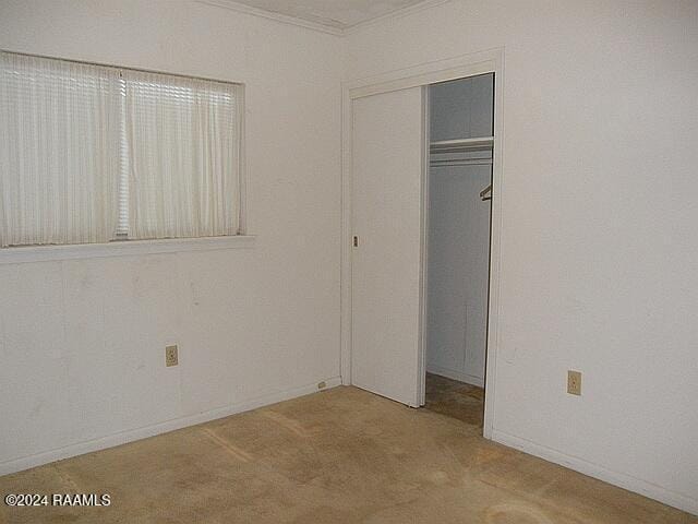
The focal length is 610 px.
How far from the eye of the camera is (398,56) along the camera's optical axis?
3.67m

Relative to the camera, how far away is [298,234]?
3900mm

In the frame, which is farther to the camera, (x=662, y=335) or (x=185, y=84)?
(x=185, y=84)

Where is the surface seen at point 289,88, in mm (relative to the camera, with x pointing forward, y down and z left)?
(3777, -1075, 370)

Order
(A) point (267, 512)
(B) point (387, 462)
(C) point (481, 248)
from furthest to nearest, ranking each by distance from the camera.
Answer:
(C) point (481, 248), (B) point (387, 462), (A) point (267, 512)

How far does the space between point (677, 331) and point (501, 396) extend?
3.26ft

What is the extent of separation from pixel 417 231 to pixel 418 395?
101 centimetres

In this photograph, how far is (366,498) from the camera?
2664 mm

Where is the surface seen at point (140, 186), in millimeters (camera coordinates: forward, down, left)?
(3219, -402, 1107)

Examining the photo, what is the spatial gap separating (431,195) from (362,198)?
685 mm

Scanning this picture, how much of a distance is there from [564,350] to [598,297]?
1.05 ft

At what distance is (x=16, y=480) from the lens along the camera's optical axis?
2793 mm

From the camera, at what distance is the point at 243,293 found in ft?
12.0

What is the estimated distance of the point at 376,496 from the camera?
2.68 metres

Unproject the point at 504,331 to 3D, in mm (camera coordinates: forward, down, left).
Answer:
(3199, 365, -819)

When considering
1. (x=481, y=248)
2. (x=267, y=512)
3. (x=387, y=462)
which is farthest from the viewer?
(x=481, y=248)

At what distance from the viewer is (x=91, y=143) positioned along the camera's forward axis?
9.93 feet

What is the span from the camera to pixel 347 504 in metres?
2.61

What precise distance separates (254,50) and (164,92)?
0.64 m

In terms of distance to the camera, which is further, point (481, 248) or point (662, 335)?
point (481, 248)

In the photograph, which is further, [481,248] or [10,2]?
[481,248]

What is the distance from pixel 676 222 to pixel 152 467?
8.63 feet

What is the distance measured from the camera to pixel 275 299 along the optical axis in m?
3.82
